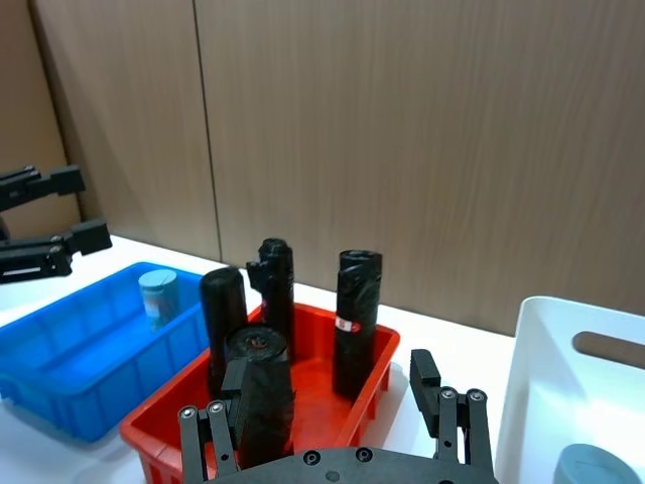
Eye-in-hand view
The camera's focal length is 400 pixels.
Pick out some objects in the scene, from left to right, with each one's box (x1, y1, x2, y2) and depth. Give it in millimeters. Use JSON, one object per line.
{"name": "blue plastic bin", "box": [0, 263, 208, 442], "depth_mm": 506}
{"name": "red plastic bin", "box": [120, 305, 400, 484], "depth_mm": 420}
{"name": "black plastic bag roll", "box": [200, 267, 248, 399], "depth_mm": 357}
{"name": "black plastic bag roll", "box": [227, 325, 294, 469], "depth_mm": 285}
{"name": "black plastic bag roll", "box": [247, 238, 294, 358], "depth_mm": 441}
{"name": "black plastic bag roll", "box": [333, 250, 382, 399], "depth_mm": 398}
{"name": "white plastic basket", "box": [495, 297, 645, 484], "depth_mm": 449}

